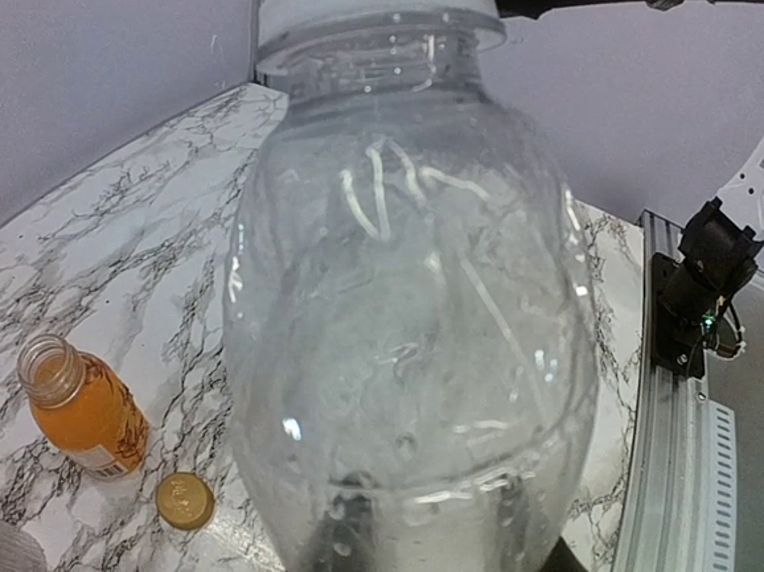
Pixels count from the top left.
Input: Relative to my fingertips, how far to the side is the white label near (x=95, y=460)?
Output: For the fingers to line up with the white label near (x=95, y=460), the hand should shift 20.8 cm left.
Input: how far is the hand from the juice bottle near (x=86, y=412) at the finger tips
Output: The straight-line distance between the gripper tips and the juice bottle near (x=86, y=412) is 21.9 cm.
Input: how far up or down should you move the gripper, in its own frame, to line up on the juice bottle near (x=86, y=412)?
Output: The up/down move of the end effector in its own frame that lines it up with the juice bottle near (x=86, y=412) is 6.8 cm down.
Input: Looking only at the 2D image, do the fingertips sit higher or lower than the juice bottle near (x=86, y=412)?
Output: The fingertips are lower in the 2D image.
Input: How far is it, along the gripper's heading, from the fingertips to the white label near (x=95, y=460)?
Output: Depth-wise, along the approach, the white label near (x=95, y=460) lies in front of the fingers by 7.1 cm.
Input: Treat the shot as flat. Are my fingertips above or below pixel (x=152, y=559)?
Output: The fingertips appear above pixel (x=152, y=559) in the shot.
